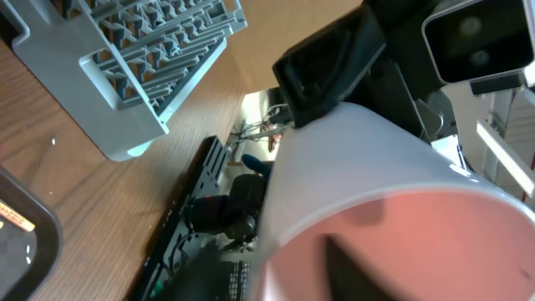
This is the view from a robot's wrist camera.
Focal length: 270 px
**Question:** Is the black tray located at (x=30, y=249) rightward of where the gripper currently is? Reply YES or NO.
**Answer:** NO

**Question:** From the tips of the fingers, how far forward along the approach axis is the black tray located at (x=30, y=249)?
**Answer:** 117 mm

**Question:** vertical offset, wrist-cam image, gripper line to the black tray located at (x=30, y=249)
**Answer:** Down 124 mm

